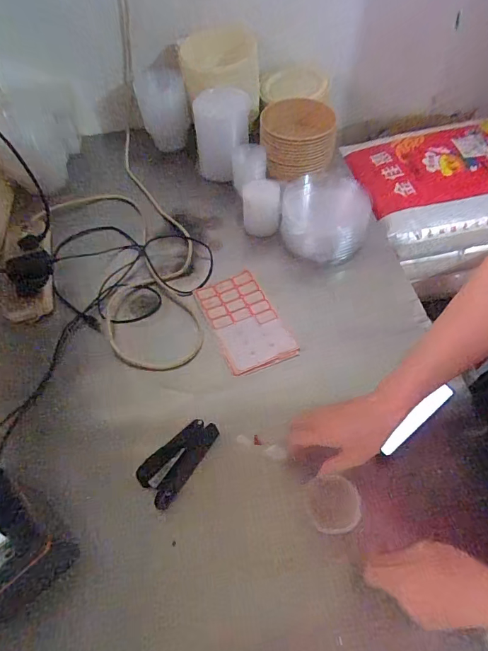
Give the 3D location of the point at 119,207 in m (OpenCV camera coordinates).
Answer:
(-0.282, -0.266, 0.894)

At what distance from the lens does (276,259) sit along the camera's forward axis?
782mm

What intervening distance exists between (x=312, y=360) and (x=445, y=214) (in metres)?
0.50

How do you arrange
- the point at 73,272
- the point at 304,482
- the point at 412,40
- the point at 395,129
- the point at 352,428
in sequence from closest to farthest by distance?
the point at 352,428, the point at 304,482, the point at 73,272, the point at 412,40, the point at 395,129

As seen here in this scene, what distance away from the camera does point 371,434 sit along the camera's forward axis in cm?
45.7

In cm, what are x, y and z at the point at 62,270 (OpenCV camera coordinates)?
(-33.3, -10.1, 72.7)

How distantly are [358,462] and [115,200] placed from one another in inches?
29.37

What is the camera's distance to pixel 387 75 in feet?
3.38

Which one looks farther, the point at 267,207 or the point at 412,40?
the point at 412,40

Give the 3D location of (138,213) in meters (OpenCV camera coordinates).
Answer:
(-0.241, -0.256, 0.904)

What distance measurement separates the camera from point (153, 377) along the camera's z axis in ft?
2.10

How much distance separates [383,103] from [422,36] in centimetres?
16.3

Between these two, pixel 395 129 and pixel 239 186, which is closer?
pixel 239 186

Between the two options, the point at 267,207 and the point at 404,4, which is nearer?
the point at 267,207

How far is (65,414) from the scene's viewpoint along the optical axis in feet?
1.91

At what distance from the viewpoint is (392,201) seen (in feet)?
2.91

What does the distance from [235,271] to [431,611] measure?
58.7cm

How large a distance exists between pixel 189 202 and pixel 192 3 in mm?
354

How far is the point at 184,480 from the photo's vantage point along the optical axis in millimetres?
544

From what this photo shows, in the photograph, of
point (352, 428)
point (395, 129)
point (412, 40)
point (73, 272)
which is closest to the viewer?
point (352, 428)

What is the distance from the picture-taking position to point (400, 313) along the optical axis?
0.72 metres

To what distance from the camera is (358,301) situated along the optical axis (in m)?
0.75

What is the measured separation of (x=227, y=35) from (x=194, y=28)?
90mm
